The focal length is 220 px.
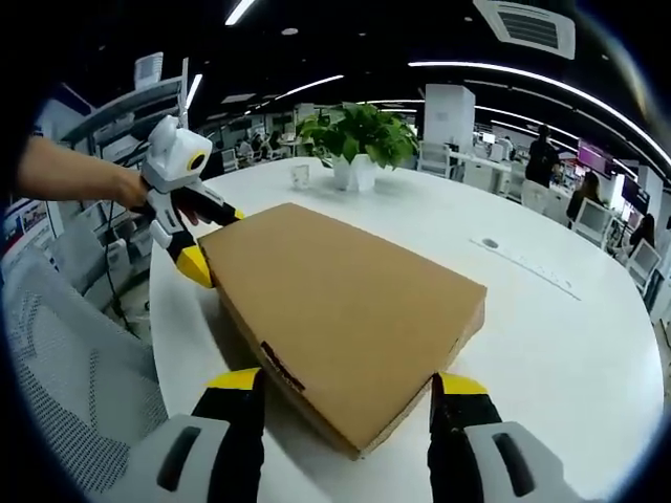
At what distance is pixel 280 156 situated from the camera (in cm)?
517.8

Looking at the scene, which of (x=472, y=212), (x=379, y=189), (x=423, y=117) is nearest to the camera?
(x=472, y=212)

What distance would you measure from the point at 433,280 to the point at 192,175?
28.0 cm

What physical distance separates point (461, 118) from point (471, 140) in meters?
0.626

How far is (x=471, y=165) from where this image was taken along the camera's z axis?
7.870 feet

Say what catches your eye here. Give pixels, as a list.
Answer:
- grey mesh chair (63, 367)

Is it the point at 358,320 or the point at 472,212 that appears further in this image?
the point at 472,212

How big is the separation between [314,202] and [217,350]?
48.7cm

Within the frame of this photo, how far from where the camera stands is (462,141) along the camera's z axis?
13.076ft

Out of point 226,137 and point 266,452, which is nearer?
point 266,452

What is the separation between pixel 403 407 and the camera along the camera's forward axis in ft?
0.273

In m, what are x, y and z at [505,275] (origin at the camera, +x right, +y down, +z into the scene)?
(0.285, 0.010, 0.318)

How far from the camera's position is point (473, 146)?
4033 mm

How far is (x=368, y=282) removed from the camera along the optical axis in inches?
6.08

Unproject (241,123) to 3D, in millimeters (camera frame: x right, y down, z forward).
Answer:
(-2949, -4190, 4816)

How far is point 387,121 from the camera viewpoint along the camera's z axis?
21.39 inches

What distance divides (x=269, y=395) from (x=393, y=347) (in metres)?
0.138

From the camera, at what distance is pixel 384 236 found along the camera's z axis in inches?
16.81
